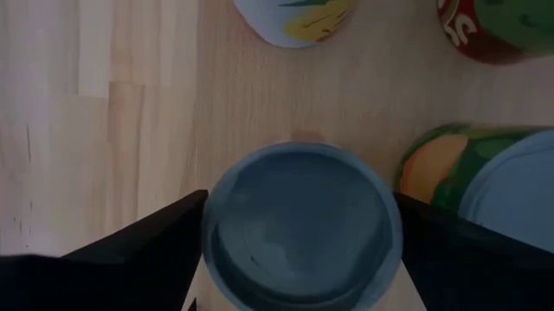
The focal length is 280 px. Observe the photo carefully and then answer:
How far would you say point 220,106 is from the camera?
0.182 m

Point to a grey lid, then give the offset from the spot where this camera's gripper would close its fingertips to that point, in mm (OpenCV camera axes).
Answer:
(302,229), offset (-2, 6, -10)

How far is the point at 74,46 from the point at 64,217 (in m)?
0.122

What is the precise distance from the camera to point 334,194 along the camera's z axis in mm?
98

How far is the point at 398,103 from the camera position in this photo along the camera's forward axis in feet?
0.474

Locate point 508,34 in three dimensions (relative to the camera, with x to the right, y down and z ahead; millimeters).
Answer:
(82, -45, 99)

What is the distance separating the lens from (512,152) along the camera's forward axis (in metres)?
0.079

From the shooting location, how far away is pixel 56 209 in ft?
0.666

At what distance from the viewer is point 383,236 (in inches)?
3.77

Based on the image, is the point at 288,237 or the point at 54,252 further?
the point at 54,252

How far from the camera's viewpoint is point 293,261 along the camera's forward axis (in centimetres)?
10.0

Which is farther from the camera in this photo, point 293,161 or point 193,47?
point 193,47

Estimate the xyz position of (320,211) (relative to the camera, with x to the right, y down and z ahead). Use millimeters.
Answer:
(15, 19, 99)

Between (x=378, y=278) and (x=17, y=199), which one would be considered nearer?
(x=378, y=278)

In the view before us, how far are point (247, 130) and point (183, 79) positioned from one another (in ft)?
0.176

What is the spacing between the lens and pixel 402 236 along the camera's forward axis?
0.094 meters

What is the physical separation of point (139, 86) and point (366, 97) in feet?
0.474

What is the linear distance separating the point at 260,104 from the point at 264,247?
0.099 metres
